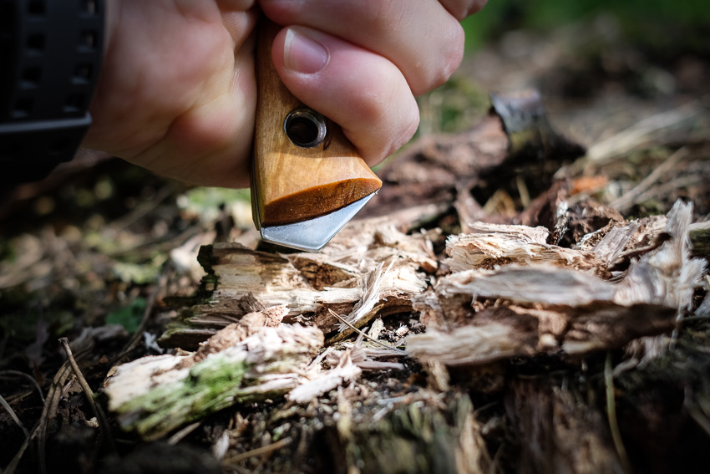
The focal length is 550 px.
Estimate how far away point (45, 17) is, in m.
0.129
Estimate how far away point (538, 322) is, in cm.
14.2
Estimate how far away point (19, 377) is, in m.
0.202
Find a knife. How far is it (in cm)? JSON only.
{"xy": [300, 165], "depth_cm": 16.1}
